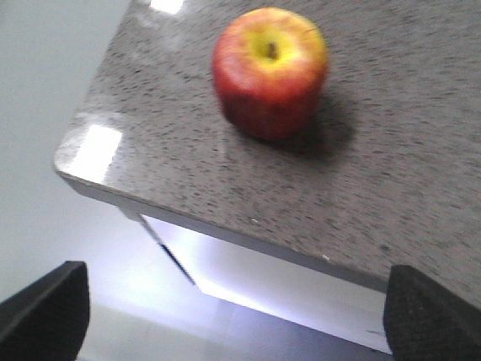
(1) Looking at the image, is the apple situated on the gripper's left or right?
Solution: That's right.
(2) What distance along the pointing axis separates the jaws from the apple (inches)?
Solution: Something like 5.7 in.
(3) in my own camera frame should I move up or down so I'm pointing straight at the apple
Solution: Move up in the image.
